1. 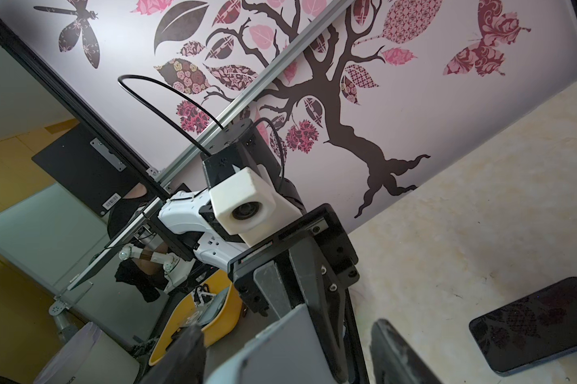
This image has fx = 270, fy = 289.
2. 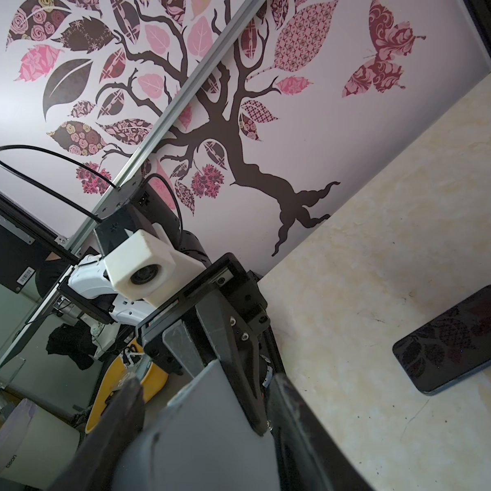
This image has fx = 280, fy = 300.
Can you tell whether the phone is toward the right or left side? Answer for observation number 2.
Right

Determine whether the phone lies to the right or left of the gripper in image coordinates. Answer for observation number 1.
Right

